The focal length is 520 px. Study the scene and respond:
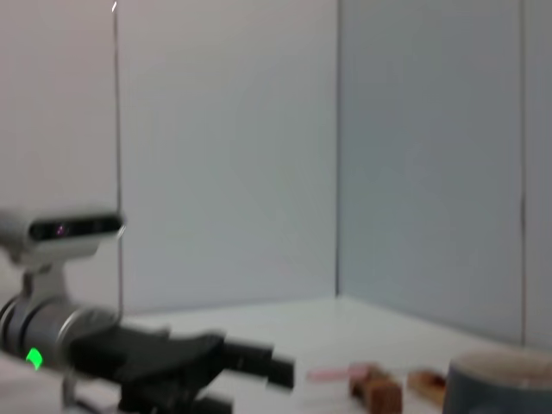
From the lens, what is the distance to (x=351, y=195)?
978mm

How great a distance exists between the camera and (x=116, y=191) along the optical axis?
828 millimetres

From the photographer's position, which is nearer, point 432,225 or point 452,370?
point 452,370

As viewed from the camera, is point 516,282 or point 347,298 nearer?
point 516,282

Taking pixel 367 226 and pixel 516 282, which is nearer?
pixel 516 282

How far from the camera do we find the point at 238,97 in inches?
35.77

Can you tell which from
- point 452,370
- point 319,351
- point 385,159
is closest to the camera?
point 452,370

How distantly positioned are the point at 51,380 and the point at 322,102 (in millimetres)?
656

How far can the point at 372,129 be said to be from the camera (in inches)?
36.28

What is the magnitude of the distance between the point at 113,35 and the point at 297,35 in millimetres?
323

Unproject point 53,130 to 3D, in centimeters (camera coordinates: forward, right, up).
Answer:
(78.5, -34.0, 11.5)

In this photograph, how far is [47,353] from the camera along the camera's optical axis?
379mm

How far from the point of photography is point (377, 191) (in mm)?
918

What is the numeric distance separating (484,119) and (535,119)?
77 millimetres

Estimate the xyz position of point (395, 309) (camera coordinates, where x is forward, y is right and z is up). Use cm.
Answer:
(90.1, 19.5, -17.4)

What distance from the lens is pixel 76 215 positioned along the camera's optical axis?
0.421m

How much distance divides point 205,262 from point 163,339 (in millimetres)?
527

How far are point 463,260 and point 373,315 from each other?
189mm

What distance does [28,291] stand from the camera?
0.415 m

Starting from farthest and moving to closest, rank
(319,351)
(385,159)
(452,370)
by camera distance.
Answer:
(385,159)
(319,351)
(452,370)

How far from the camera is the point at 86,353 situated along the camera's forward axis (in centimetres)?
36.4

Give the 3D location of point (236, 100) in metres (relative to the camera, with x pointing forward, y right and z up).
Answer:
(0.907, -0.079, 0.187)

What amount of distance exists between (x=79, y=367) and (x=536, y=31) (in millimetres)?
630
